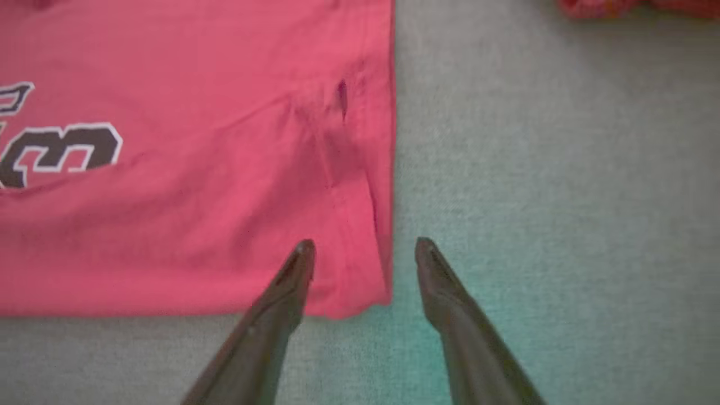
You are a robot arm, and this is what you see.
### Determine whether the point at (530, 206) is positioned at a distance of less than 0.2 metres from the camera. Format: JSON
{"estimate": true}

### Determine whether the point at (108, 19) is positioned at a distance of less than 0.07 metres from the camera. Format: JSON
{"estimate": false}

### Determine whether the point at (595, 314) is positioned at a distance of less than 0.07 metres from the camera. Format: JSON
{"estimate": false}

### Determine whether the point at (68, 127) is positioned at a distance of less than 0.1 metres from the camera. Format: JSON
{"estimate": false}

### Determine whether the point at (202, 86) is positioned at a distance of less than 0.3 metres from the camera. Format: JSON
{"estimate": true}

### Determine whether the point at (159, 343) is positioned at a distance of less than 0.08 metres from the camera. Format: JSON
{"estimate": false}

